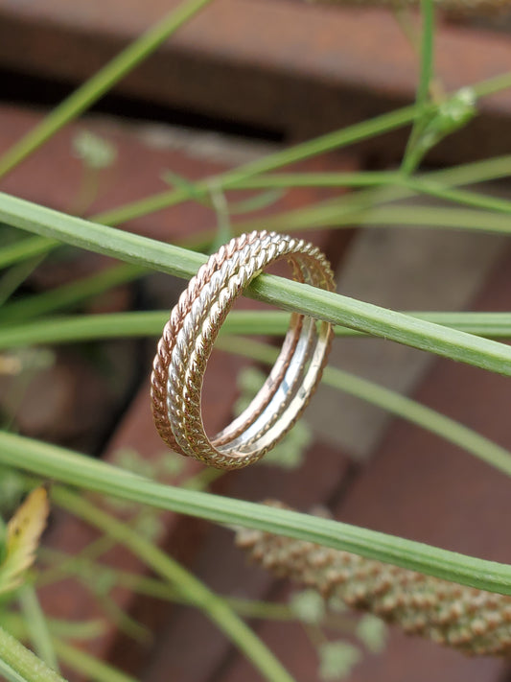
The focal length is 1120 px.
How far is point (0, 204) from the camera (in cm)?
8.9
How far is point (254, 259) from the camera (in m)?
0.091
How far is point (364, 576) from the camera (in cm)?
11.9
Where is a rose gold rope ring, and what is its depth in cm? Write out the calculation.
Pixel: (203, 335)
Opposite edges: (201, 459), (280, 235)
Size in pixels = sqrt((280 - 201)^2 + (459 - 235)^2) = 238 px
Physical size: about 2.0 cm
Distance from the camera = focal length * physical size / size in pixels = 1120 * 2.0 / 238 = 9.4 cm
